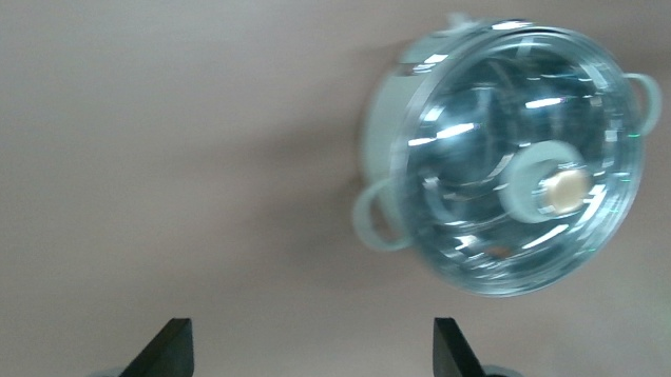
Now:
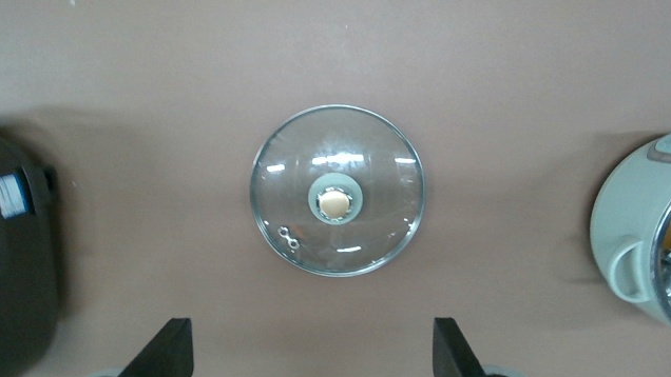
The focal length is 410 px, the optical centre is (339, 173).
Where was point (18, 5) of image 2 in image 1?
out of view
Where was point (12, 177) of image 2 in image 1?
out of view
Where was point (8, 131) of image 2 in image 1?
out of view
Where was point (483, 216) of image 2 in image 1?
[240, 179]
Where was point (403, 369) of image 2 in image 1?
[200, 367]
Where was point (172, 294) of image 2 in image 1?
out of view
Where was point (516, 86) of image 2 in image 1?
[235, 10]
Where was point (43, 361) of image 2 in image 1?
out of view
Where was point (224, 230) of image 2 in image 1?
out of view
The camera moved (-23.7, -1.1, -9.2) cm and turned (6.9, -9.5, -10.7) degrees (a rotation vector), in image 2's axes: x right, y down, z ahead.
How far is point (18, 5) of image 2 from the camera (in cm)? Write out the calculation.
In image 1: out of view, so can't triangulate
Depth: about 53.1 cm
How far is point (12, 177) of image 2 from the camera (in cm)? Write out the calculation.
In image 1: out of view, so can't triangulate
Depth: about 50.7 cm
